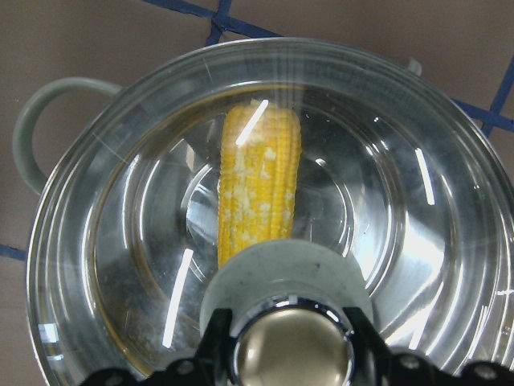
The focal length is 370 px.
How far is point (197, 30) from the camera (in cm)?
28.9
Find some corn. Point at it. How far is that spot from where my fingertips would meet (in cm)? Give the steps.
Where the fingertips would meet: at (286, 330), depth ≈ 16.0 cm
Corn: at (259, 186), depth ≈ 22.8 cm
Forward = object depth − fingertip depth = 22.8 − 16.0 = 6.8 cm
Right of the fingertips ≈ -1.3 cm
Down from the fingertips ≈ -6.3 cm
Straight-line distance = √(forward² + right² + down²) = √(6.8² + (-1.3)² + (-6.3)²) = 9.4 cm
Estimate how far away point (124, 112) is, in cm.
18.6
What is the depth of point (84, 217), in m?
0.19
